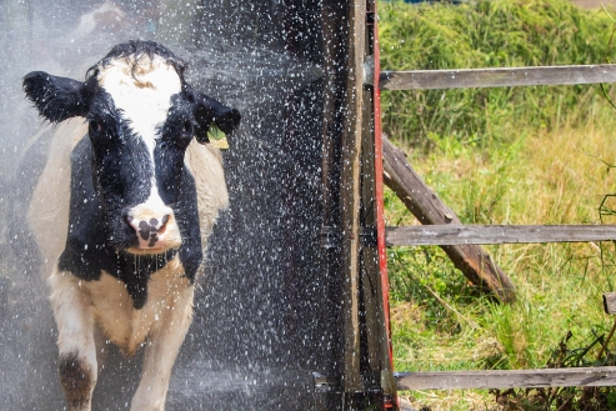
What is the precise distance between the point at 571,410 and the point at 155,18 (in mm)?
3433

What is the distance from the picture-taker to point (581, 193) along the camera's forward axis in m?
8.75

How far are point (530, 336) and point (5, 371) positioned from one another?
298 centimetres

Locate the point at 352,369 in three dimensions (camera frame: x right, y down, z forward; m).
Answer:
(0.21, 0.77, 4.95)

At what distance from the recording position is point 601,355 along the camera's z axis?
17.4 feet

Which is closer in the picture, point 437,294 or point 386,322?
point 386,322

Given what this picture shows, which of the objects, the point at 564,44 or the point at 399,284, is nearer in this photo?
the point at 399,284

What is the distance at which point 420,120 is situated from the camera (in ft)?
38.6

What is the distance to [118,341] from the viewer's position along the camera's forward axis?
201 inches

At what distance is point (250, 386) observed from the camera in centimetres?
574

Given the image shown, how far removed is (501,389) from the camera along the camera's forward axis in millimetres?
5195

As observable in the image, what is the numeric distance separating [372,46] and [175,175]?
1035 mm

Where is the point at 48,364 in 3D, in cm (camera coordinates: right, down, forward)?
(-144, 88, 564)

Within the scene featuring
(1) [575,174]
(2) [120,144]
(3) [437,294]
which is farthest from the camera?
(1) [575,174]

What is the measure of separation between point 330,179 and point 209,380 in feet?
4.98

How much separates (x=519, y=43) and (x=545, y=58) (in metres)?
0.46

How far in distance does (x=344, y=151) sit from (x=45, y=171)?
1669 mm

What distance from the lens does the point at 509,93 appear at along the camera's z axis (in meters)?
12.6

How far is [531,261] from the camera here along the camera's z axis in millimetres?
7801

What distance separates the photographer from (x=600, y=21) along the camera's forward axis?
16.3 meters

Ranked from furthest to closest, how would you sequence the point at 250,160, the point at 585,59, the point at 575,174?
the point at 585,59 → the point at 575,174 → the point at 250,160

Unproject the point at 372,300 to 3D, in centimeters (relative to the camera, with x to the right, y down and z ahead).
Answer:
(29, 44, 482)

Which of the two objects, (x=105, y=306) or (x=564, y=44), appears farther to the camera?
(x=564, y=44)
